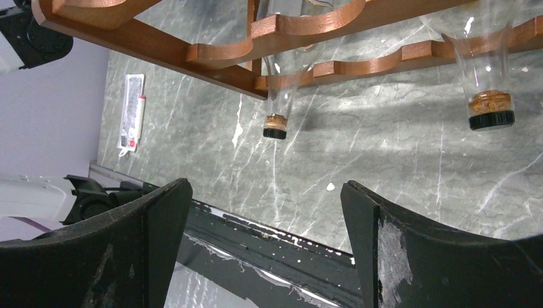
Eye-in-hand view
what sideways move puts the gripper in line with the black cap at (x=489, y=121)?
Right by 16.7 cm

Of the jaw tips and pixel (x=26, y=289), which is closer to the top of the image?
The jaw tips

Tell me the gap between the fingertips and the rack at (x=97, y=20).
About 18.0 cm

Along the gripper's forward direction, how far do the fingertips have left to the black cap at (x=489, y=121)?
About 7.1 cm

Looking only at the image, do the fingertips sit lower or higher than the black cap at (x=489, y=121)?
Lower

